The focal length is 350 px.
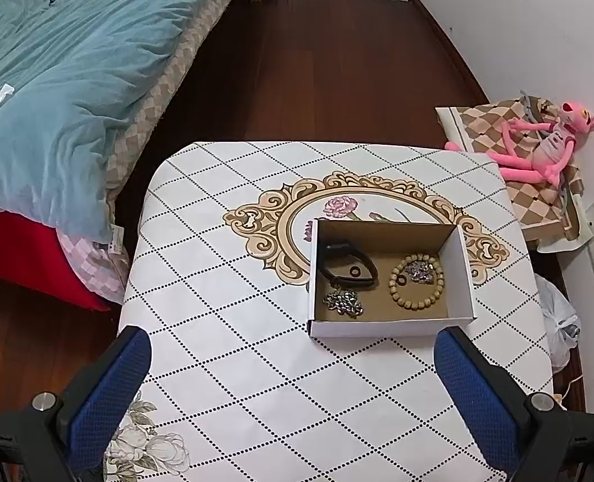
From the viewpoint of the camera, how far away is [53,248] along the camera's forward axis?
50.7 cm

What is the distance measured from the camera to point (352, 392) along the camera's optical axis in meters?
0.363

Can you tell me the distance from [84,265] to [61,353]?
0.525 m

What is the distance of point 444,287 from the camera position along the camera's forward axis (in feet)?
1.378

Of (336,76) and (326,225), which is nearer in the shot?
(326,225)

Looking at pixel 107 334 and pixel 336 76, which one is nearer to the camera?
pixel 107 334

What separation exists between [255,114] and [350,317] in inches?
42.13

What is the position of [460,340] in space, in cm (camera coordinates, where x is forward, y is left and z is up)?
(9.6, -5.1, -3.1)

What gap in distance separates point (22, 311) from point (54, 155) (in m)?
0.807

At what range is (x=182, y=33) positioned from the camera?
0.774 meters

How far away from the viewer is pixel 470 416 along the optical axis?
81mm

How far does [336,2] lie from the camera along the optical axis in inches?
74.79

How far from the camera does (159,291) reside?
42.7cm

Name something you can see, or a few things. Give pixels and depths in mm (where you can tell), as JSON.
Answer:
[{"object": "bracelet ring", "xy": [417, 269]}, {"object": "open cardboard box", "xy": [462, 265], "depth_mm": 370}, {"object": "black band", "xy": [347, 271]}, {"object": "white diamond-patterned table", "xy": [231, 352], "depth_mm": 389}, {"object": "teal duvet", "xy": [35, 100], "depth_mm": 404}, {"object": "wooden bead bracelet", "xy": [417, 303]}]

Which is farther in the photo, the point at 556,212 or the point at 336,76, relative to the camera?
the point at 336,76

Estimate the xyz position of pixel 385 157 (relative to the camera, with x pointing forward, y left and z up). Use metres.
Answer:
(0.540, -0.144, 0.135)

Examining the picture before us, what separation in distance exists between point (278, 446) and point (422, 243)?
0.303 m

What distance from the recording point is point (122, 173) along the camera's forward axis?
0.588m
